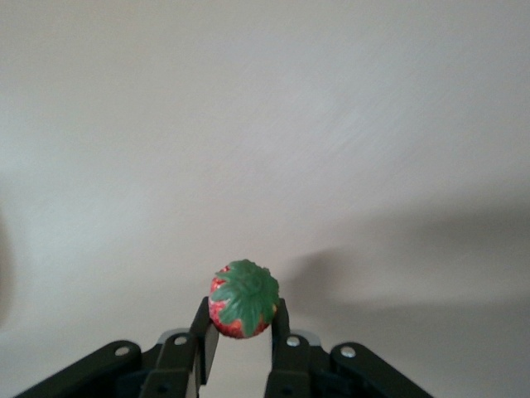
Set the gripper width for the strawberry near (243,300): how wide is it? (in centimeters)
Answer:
3.0
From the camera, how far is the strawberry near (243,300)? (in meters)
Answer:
0.136
